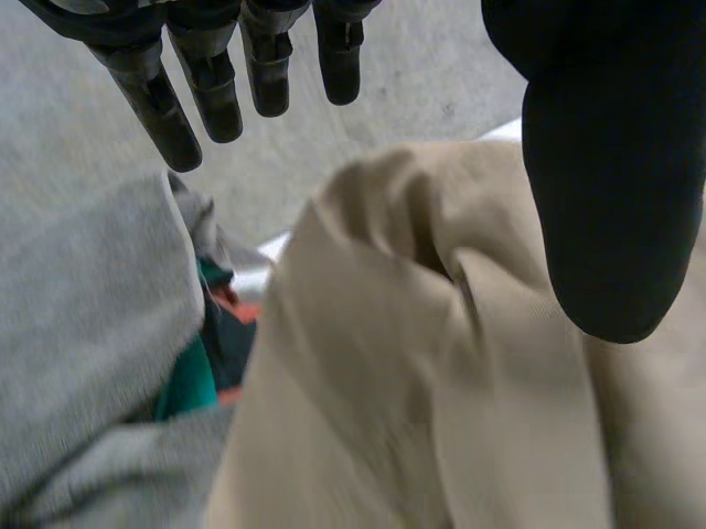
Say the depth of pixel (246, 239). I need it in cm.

The camera is 74.2 centimetres from pixel (246, 239).

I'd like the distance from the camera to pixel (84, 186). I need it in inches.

It's roughly 25.0 inches from the lens.

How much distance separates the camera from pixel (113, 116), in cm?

That's 62.3 centimetres.

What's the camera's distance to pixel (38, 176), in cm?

Somewhere near 61.2 centimetres.

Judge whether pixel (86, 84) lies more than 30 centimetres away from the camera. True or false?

true

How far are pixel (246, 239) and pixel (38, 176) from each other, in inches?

Just about 12.1 inches.

